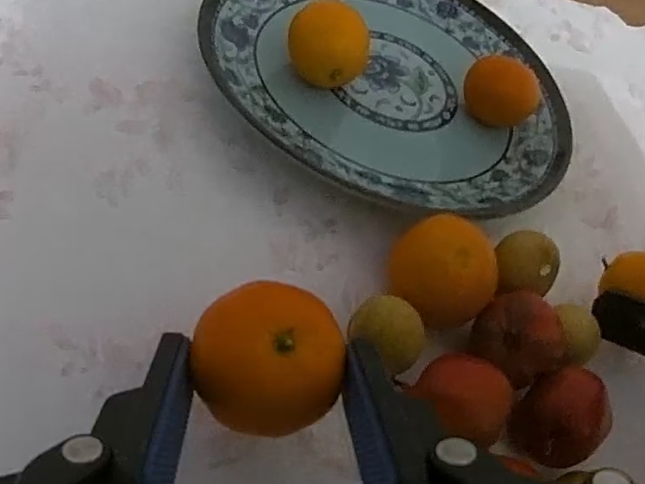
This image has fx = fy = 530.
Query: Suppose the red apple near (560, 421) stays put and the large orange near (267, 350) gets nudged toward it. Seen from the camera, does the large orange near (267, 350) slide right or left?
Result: right
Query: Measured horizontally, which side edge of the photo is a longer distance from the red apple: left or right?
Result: left
